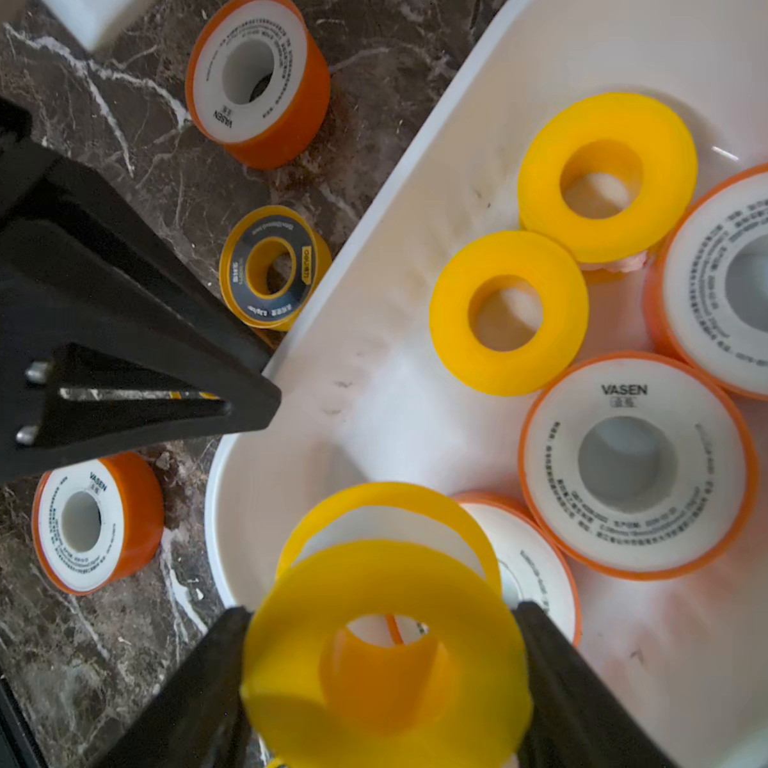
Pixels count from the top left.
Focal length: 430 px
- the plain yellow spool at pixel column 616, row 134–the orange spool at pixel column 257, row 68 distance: 18.2 cm.
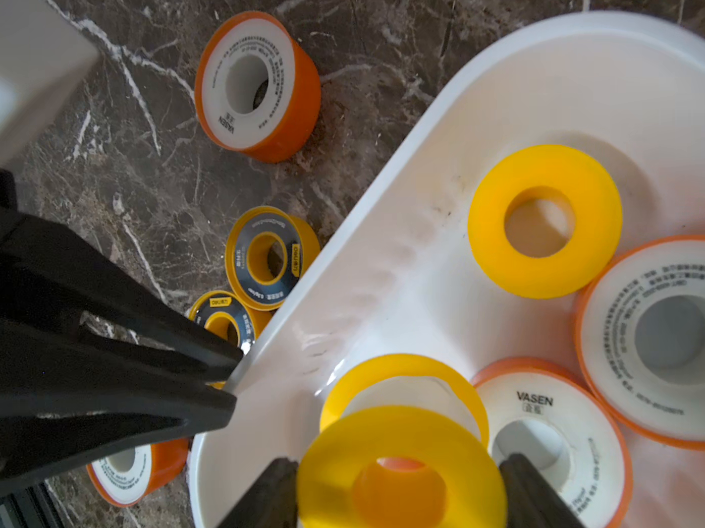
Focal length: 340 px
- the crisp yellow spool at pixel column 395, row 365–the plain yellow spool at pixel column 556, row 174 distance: 9.5 cm.
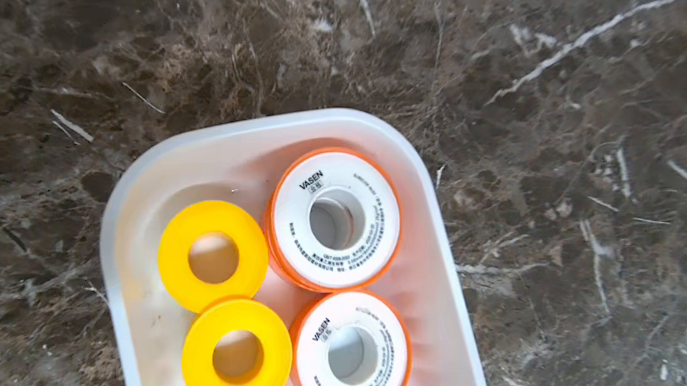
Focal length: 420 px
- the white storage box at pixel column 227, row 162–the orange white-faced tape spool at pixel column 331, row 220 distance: 6.3 cm.
